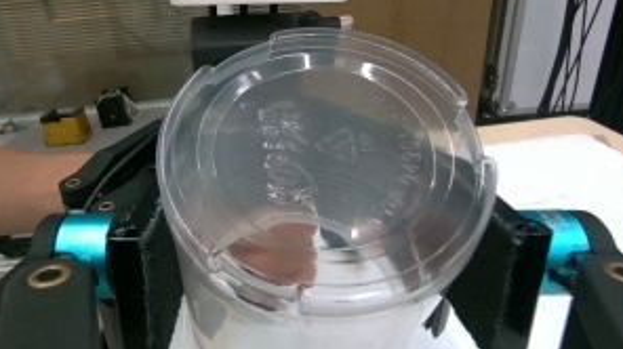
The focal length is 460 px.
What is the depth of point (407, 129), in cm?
9.1
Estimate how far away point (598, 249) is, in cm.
8.0
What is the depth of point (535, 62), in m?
1.854
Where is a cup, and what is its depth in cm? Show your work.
Pixel: (325, 169)
Edges: (171, 224), (485, 224)
Apparent size = 485 - 171 = 314 px
Actual size: about 5.4 cm
Depth = focal length * actual size / apparent size = 460 * 5.4 / 314 = 7.9 cm
